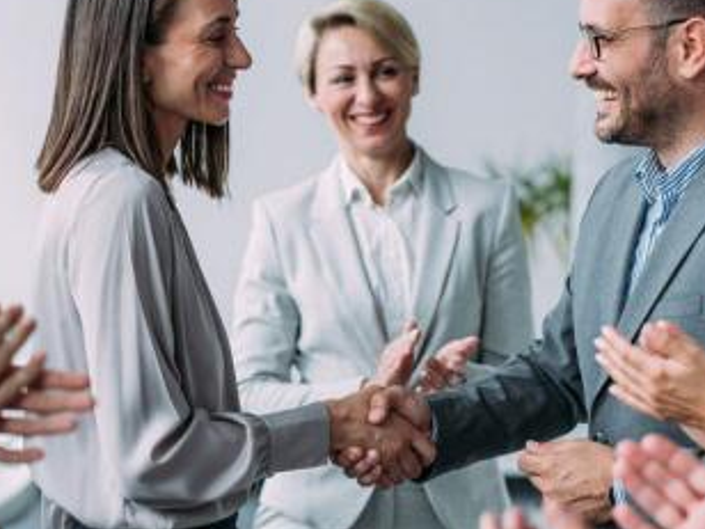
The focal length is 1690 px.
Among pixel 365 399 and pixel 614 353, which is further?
pixel 365 399

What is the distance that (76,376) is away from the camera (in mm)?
1703

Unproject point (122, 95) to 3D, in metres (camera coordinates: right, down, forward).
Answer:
(-0.34, -0.25, 2.53)

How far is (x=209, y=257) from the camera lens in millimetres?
8188

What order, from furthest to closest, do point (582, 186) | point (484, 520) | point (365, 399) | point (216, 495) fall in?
point (582, 186)
point (365, 399)
point (216, 495)
point (484, 520)

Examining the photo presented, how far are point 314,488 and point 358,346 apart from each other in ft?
1.18

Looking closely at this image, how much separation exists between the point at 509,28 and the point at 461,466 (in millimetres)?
5480

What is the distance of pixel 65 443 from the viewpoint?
8.09ft

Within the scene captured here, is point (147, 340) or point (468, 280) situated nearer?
point (147, 340)

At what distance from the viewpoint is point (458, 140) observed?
8225 mm

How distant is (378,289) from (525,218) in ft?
15.3

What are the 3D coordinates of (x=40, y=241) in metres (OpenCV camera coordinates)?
(-0.46, -0.03, 2.45)

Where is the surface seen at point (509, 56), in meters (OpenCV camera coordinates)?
(0.76, -1.01, 8.22)

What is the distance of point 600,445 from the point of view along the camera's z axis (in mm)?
2461

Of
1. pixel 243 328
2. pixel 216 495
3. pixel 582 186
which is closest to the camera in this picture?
pixel 216 495

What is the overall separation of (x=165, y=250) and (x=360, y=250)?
47.7 inches

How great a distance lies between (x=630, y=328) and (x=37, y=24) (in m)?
6.03

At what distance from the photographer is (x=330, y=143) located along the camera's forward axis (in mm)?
8105

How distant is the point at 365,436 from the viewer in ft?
9.23

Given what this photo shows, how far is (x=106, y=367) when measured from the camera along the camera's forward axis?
2.35m

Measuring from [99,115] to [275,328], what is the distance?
3.60 feet

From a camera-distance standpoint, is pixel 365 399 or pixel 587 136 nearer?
pixel 365 399

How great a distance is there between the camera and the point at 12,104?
8.12 metres
